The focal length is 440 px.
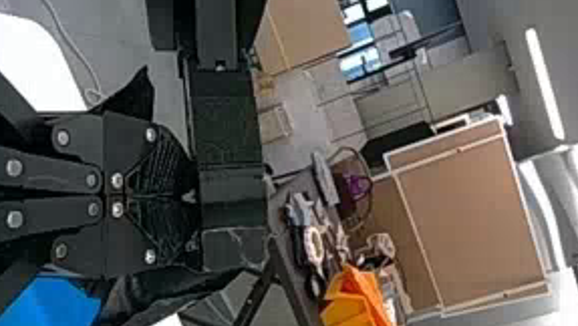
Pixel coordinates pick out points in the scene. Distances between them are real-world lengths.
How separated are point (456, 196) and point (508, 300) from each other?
964 mm

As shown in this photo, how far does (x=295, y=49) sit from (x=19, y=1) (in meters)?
1.611

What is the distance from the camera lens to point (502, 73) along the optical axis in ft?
16.525

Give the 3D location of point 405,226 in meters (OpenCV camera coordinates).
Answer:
(0.956, 0.519, 3.469)

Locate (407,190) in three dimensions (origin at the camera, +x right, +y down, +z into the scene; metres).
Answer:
(0.967, 0.221, 3.463)

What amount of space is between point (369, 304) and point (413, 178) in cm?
235.0

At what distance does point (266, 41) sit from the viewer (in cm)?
311.2

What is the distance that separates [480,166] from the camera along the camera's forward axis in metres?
3.330

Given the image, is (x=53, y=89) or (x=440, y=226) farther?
(x=440, y=226)

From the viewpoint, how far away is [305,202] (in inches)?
57.21

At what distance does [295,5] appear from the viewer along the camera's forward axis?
3.032 meters

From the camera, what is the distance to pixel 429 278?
3442mm

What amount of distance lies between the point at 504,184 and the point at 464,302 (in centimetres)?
102.8

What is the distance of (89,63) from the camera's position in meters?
2.167

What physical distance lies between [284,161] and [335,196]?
1.645 m

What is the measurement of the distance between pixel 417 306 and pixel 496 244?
0.823 m

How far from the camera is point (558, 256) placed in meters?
3.941

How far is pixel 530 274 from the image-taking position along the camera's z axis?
3.259m

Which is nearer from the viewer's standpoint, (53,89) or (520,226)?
(53,89)

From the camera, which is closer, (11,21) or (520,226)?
(11,21)

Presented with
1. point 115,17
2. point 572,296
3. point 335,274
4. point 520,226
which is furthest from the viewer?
point 572,296

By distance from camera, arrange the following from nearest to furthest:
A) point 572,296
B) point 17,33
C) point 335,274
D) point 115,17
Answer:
point 17,33 < point 335,274 < point 115,17 < point 572,296

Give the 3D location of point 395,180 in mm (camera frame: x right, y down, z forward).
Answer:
(870, 140, 3481)
